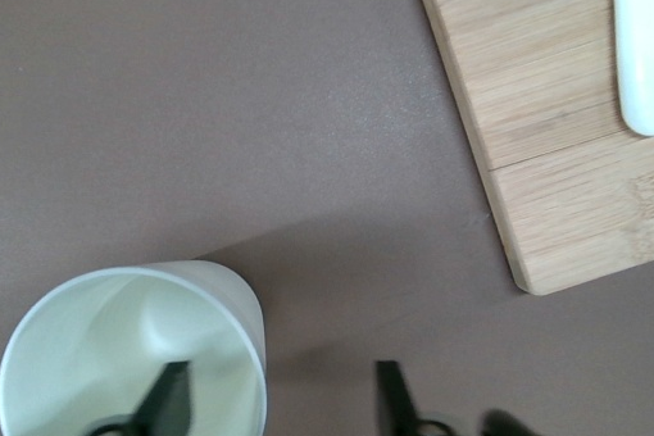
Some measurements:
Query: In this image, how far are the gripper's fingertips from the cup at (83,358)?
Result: 2.7 in.
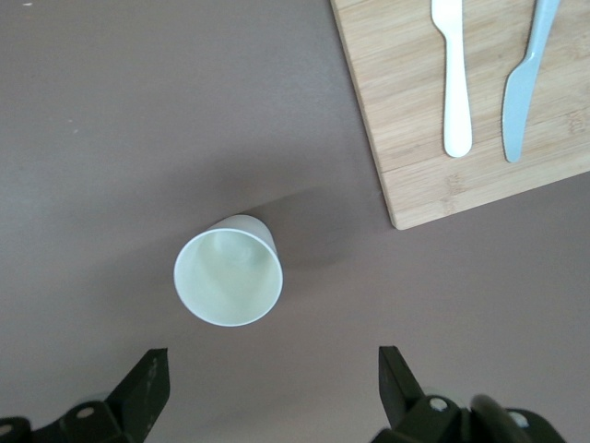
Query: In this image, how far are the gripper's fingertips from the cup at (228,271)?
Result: 6.2 in.
